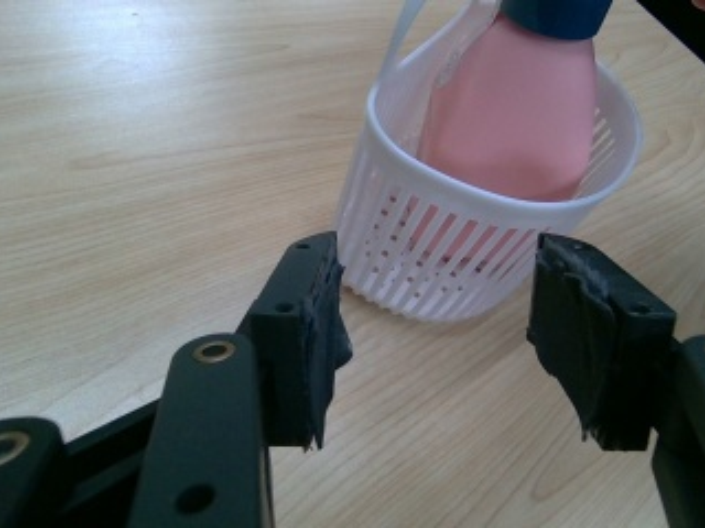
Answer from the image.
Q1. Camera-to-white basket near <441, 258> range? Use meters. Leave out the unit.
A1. 0.182

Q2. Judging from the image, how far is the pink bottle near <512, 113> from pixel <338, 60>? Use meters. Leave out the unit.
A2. 0.178

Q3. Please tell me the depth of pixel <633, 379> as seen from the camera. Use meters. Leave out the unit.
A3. 0.071

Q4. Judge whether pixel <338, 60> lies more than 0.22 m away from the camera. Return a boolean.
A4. True

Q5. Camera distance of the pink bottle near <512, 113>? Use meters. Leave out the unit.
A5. 0.171

